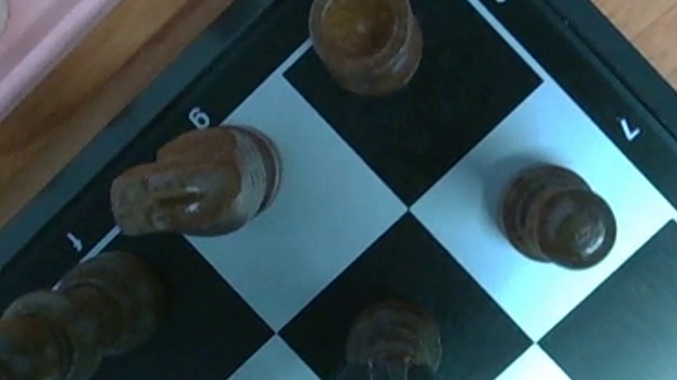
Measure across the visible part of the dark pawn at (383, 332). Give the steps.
True size ≈ 1.5 cm
Opposite edges: (350, 329), (438, 337)
Apparent size = √((438 - 350)² + (337 - 329)²) = 88 px
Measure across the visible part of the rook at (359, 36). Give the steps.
True size ≈ 1.3 cm
Opposite edges: (319, 57), (411, 11)
Apparent size = √((411 - 319)² + (57 - 11)²) = 103 px
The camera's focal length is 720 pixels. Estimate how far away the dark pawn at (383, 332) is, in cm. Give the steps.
Distance from the camera = focal length · true size / apparent size = 720 · 1.5 / 88 = 12.3 cm
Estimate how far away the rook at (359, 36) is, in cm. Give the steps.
Distance from the camera = focal length · true size / apparent size = 720 · 1.3 / 103 = 9.1 cm
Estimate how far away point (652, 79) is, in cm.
12.0
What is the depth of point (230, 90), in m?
0.123
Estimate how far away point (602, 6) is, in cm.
13.6
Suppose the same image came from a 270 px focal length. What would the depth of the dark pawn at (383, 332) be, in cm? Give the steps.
Distance from the camera = focal length · true size / apparent size = 270 · 1.5 / 88 = 4.6 cm
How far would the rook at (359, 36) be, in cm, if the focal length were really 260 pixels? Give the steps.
Distance from the camera = focal length · true size / apparent size = 260 · 1.3 / 103 = 3.3 cm
